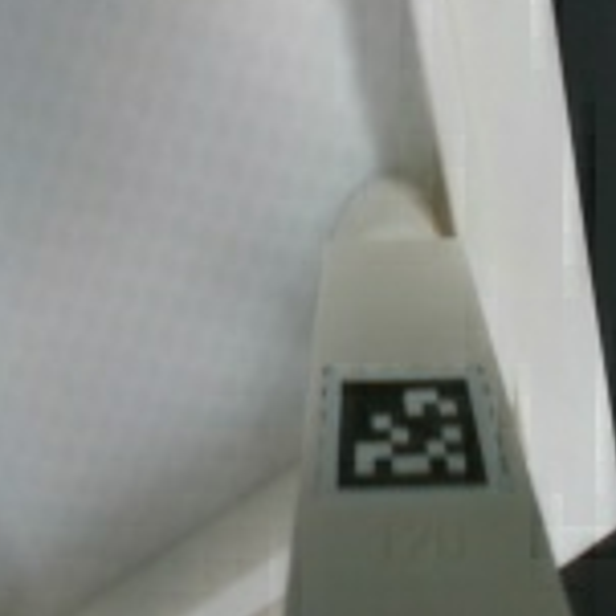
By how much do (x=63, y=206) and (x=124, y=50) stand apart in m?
0.03

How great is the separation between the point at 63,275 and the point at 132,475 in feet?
0.12

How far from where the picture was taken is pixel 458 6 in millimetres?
135

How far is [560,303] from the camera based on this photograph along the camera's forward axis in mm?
146

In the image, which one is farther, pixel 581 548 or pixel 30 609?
pixel 30 609

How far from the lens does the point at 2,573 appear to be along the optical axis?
0.20 m

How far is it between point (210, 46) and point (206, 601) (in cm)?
7.9

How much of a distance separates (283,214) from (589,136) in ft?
0.27

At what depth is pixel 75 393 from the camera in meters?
0.19

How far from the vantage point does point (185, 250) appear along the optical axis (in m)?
0.18

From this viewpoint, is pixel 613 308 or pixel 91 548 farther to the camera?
pixel 91 548

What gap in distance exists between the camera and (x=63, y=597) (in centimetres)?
19.8

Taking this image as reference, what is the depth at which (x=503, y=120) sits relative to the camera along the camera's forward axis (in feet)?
0.46

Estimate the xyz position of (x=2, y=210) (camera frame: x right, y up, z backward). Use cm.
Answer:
(-7.9, 1.4, -17.8)

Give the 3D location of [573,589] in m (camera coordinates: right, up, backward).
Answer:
(0.082, -0.049, -0.191)

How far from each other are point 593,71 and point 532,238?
40 millimetres

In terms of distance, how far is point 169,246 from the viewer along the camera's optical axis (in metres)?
0.18

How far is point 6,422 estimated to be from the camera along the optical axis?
7.42 inches

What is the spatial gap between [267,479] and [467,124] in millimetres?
84

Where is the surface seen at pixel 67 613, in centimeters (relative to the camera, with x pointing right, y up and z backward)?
(-7.1, -5.1, -19.9)

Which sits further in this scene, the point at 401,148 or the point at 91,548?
the point at 91,548
